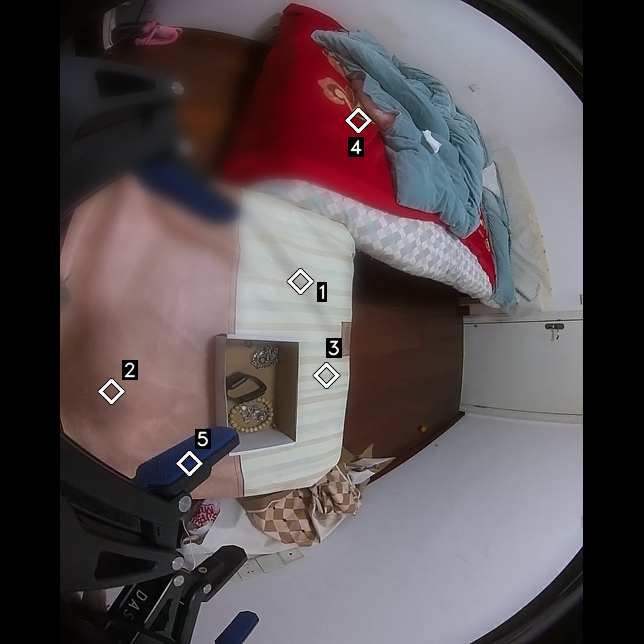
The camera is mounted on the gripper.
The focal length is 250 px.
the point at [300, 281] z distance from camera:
0.469 metres.
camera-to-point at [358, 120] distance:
0.530 metres.
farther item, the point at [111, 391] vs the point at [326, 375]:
The point at [326, 375].
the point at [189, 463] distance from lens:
0.073 metres.
